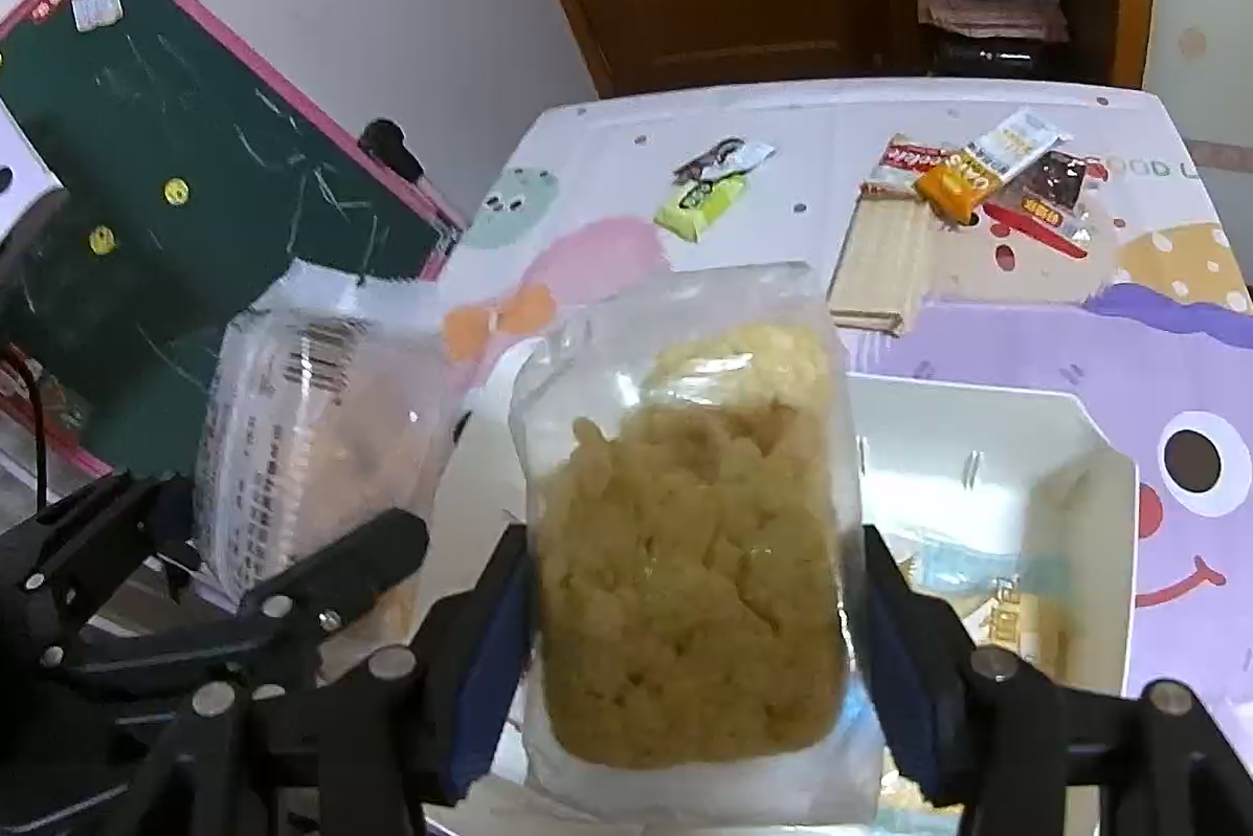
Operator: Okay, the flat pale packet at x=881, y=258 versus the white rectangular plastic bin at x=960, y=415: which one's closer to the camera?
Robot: The white rectangular plastic bin
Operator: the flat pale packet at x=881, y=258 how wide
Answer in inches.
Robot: 2.3 inches
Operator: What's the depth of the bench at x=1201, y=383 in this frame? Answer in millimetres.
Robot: 295 millimetres
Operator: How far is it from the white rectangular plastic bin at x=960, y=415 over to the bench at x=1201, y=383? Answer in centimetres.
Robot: 18.9 centimetres
